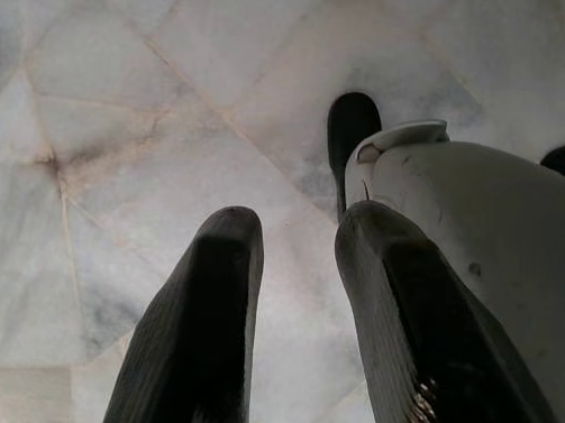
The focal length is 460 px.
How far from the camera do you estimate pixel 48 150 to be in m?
0.657

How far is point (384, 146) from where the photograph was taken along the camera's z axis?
0.349 meters

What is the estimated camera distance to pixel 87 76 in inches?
24.82

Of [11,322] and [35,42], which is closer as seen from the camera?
[35,42]

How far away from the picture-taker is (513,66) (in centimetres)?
62.0

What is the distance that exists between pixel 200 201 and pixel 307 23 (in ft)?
0.957

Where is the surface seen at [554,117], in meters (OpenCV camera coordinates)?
(0.372, -0.129, 0.630)

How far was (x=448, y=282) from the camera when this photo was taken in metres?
0.069

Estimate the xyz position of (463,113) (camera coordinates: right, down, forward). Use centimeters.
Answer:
(24.9, -13.5, 63.2)

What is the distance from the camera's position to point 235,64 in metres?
0.633

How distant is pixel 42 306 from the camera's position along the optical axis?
71.2 centimetres

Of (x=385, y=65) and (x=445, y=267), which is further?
(x=385, y=65)

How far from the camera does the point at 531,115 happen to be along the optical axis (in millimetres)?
630

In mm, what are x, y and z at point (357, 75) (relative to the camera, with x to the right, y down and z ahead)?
(104, -188, 628)

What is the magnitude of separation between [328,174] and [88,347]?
0.465 metres

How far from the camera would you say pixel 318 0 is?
0.612 meters

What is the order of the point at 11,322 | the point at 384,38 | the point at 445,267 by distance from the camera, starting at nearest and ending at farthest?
the point at 445,267 < the point at 384,38 < the point at 11,322

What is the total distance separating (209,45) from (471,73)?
363mm

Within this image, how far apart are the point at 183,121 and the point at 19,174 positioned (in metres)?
0.264

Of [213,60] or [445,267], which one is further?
[213,60]

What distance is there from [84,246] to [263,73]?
1.220ft

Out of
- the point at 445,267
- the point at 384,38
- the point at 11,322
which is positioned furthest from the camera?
the point at 11,322

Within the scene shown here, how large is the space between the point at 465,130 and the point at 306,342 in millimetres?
386
